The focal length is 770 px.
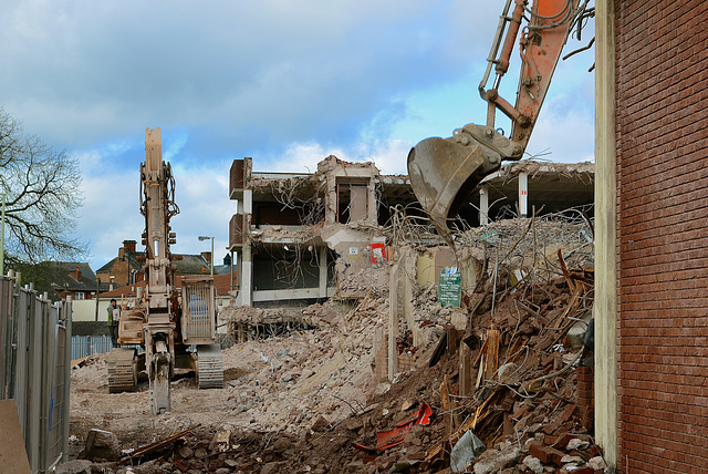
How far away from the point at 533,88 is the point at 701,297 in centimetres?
278

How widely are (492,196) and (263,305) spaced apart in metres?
12.9

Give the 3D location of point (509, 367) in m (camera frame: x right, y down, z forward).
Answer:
(1.83, 1.53, 9.09)

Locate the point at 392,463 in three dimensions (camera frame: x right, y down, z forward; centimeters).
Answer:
(44, 263, 902)

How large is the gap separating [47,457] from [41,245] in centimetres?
3028

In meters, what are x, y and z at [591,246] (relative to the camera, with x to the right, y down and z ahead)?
(3.58, 0.14, 11.67)

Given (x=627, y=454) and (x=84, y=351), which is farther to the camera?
(x=84, y=351)

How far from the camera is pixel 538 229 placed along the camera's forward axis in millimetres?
13000

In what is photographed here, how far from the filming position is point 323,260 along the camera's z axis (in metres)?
37.9

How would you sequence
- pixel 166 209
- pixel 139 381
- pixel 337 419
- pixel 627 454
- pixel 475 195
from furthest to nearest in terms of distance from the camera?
pixel 475 195, pixel 139 381, pixel 166 209, pixel 337 419, pixel 627 454

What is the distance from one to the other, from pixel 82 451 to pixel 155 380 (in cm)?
546

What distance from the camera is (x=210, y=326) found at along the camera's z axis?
20.1m

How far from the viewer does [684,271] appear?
6.00m

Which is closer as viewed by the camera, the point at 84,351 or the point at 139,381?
the point at 139,381

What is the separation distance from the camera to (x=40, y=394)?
7859 mm

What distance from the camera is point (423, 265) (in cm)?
1545

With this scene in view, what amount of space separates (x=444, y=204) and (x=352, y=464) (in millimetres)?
3915

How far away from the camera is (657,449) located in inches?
243

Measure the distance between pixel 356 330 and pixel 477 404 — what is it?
9.20 metres

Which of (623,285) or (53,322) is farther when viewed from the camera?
(53,322)

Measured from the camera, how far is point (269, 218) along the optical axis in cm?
4256

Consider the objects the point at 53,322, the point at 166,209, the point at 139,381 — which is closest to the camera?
the point at 53,322

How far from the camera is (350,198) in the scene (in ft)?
120
